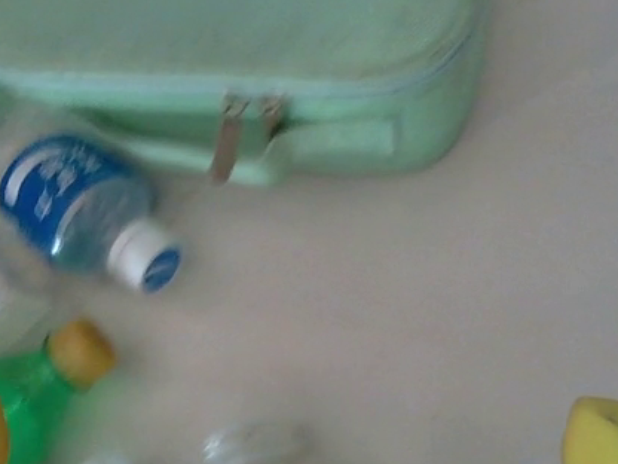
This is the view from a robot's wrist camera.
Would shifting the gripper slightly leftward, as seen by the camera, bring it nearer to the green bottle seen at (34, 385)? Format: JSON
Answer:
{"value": "yes"}
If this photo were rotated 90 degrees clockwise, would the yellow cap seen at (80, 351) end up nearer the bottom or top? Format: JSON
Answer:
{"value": "top"}
